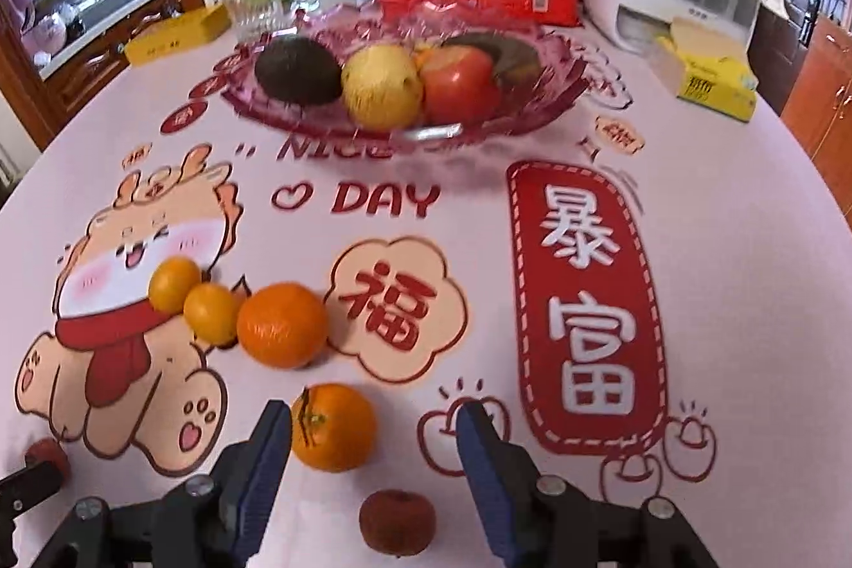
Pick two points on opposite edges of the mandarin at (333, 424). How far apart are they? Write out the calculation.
Real size ≈ 3.8 cm
Endpoints: (333, 383), (335, 473)
Apparent size = √((335 - 333)² + (473 - 383)²) = 90 px
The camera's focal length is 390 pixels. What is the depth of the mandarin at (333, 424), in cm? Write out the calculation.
Distance = focal length × real size / apparent size = 390 × 3.8 / 90 = 16.5 cm
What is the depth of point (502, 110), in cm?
25.2
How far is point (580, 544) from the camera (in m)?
0.06
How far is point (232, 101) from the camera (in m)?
0.22
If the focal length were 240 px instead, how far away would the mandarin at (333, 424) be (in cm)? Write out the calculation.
Distance = focal length × real size / apparent size = 240 × 3.8 / 90 = 10.1 cm
